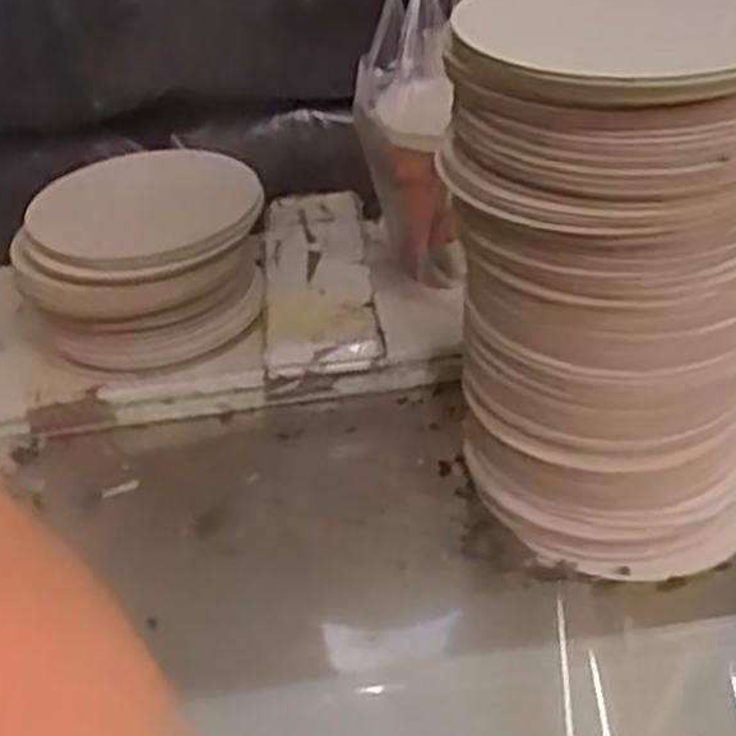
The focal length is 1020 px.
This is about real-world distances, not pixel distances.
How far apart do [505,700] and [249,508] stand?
192mm

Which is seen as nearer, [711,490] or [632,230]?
[632,230]

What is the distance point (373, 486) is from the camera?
0.584 meters

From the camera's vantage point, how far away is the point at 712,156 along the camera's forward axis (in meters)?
0.381

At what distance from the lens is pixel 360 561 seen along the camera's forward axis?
0.538 m

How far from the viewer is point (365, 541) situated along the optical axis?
550 mm

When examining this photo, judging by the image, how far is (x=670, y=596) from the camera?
19.48 inches

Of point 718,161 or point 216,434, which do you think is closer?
point 718,161

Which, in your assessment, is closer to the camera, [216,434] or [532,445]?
[532,445]

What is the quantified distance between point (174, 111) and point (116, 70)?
0.057 metres

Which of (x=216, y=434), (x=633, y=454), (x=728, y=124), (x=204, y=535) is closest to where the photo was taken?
(x=728, y=124)

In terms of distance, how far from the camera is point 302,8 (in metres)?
0.673

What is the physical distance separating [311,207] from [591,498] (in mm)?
337

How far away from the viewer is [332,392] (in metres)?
0.640

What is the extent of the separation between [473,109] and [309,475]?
25.7cm

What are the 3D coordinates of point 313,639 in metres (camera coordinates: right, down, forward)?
(-0.026, 0.131, 0.493)

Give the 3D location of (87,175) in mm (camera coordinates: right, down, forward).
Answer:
(-191, -131, 693)

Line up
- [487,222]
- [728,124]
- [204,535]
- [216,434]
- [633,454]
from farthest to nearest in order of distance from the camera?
[216,434] → [204,535] → [633,454] → [487,222] → [728,124]

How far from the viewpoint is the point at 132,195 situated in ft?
2.244

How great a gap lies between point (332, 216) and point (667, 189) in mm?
372

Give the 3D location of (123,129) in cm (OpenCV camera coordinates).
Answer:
(-18.2, -17.7, 75.9)

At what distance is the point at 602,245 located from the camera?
0.403 meters

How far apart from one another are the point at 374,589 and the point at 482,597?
0.183 feet
